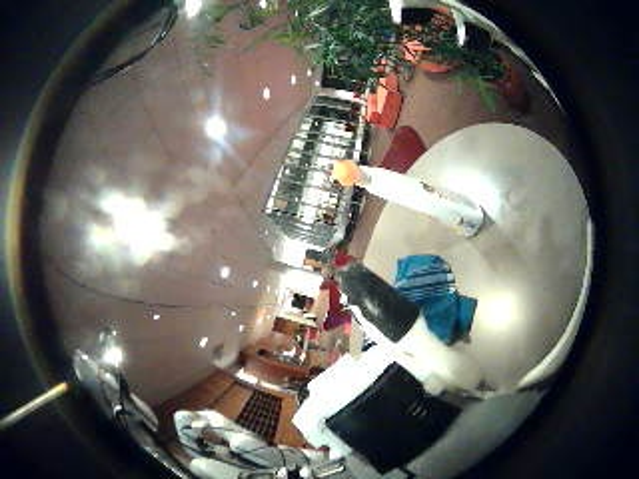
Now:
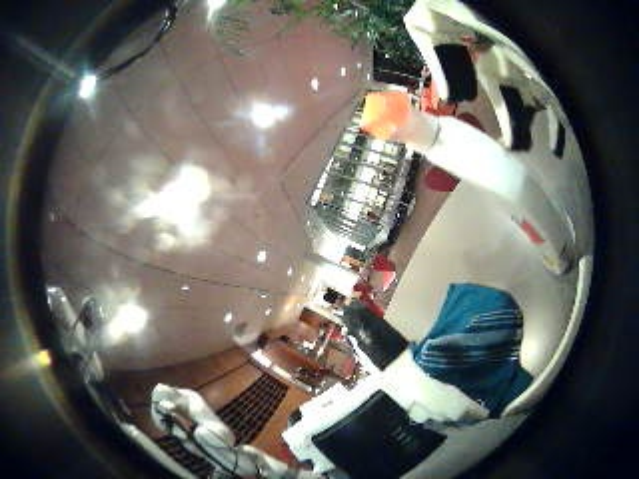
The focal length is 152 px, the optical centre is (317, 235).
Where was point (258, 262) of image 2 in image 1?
[222, 279]
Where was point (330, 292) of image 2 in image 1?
[297, 297]
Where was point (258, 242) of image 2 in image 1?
[219, 258]
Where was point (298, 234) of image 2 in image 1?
[257, 245]
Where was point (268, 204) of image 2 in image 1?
[225, 218]
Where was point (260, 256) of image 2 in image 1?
[223, 272]
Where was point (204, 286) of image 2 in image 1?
[173, 313]
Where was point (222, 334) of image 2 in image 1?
[201, 360]
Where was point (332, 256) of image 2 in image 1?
[294, 261]
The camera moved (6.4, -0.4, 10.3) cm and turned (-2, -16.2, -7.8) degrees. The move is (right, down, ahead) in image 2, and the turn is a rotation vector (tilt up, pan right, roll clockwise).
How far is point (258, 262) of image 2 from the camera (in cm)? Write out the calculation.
Same point in image 1: (222, 279)
Lens distortion: too large to triangulate
Estimated depth ≈ 331.2 cm
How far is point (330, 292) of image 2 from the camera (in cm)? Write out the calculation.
Same point in image 1: (297, 297)
Lens distortion: small
With the camera's turn undone = (297, 297) rotated by (2, 16.2, 7.8) degrees = (332, 290)
Disparity in x = 332 - 330 = 2 px, too small to triangulate
Estimated depth ≈ 553.2 cm
